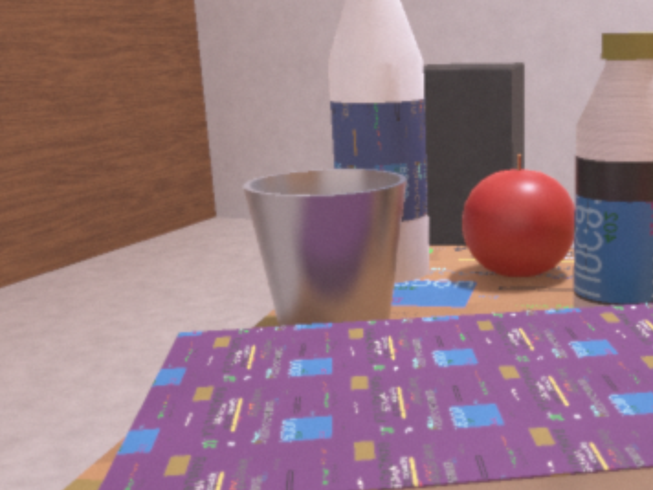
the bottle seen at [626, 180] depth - 17 inches
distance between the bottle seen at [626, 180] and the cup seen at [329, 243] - 6 inches
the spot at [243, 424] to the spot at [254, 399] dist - 1 inch
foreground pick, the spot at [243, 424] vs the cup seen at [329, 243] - the spot at [243, 424]
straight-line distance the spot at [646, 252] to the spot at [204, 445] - 10 inches
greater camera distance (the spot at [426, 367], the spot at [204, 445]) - the spot at [426, 367]
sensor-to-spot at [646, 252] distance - 18 inches
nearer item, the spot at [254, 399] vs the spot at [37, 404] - the spot at [254, 399]
